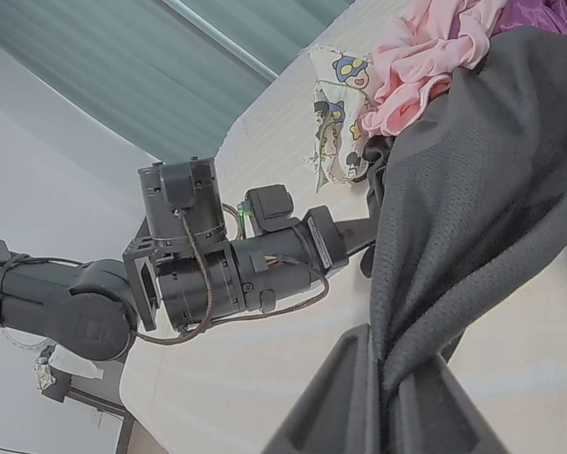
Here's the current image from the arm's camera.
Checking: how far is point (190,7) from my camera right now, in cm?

I'd say 162.2 cm.

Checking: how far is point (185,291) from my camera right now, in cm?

I'd say 23.4 cm.

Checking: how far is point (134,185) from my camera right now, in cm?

I'd say 285.3 cm.

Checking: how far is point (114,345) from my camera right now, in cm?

I'd say 23.0 cm.

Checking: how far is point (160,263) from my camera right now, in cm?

I'd say 23.7 cm.

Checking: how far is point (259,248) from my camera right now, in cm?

I'd say 25.4 cm.

